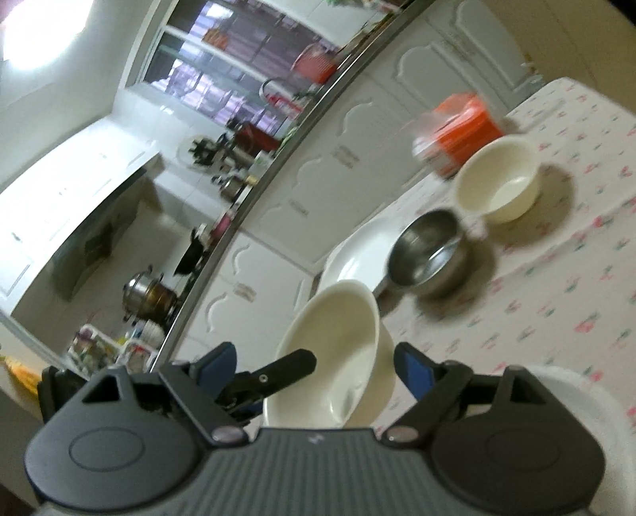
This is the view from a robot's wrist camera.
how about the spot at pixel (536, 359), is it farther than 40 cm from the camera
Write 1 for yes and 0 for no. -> 0
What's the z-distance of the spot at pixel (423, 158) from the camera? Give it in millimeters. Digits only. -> 360
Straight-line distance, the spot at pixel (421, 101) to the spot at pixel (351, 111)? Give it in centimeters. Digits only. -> 31.3
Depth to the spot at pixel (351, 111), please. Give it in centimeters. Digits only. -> 116.0
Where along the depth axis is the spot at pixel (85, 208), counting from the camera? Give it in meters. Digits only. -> 1.250
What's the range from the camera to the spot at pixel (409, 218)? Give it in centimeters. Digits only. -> 41.6
